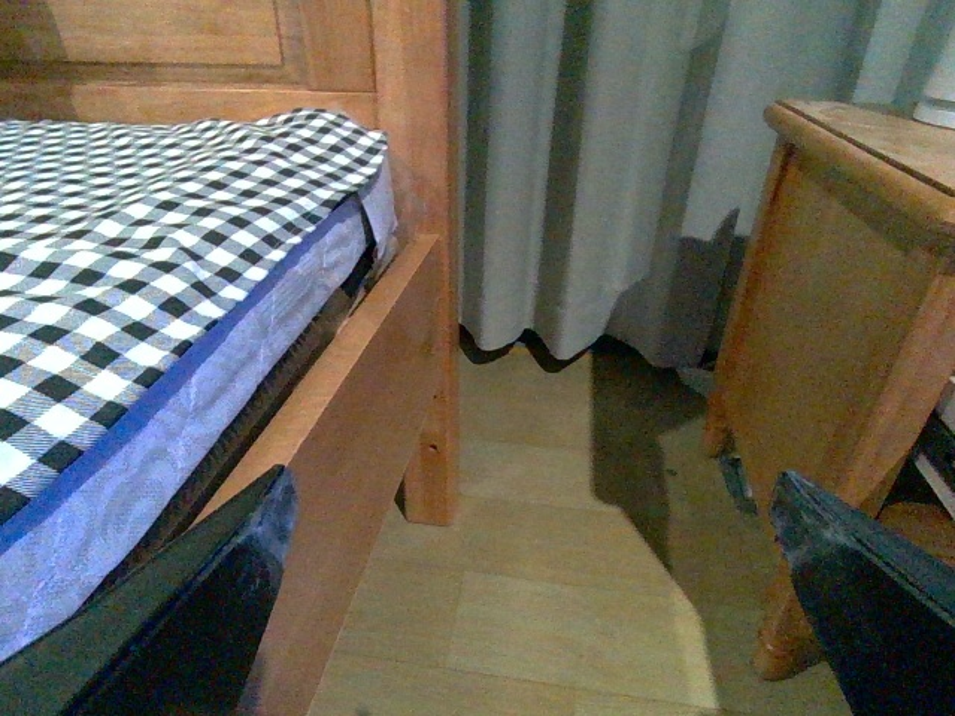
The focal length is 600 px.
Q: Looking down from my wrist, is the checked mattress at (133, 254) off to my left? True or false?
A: true
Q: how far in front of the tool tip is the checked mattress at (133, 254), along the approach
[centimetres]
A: 16.7 centimetres
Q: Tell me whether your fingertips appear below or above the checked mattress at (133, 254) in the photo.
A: below
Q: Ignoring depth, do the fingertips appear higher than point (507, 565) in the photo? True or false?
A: true
